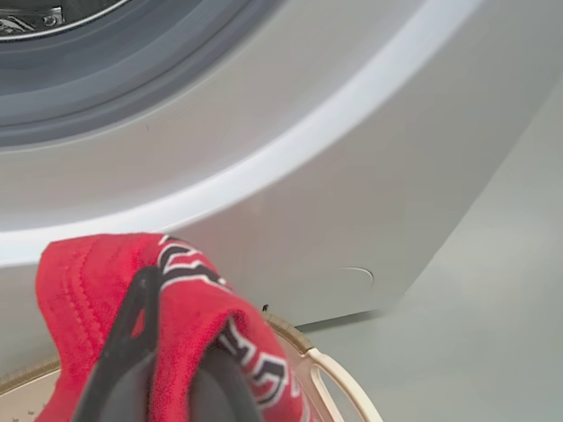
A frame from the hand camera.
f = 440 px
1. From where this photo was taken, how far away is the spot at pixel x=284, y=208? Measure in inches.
11.2 in
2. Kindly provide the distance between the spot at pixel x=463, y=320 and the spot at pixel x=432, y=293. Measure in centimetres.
4.3 cm
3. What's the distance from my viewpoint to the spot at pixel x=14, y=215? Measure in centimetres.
22.2 cm
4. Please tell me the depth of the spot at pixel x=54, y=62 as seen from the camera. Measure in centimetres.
19.2 cm
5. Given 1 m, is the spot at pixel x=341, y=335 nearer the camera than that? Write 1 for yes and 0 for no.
1
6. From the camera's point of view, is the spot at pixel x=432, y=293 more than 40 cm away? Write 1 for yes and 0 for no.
1
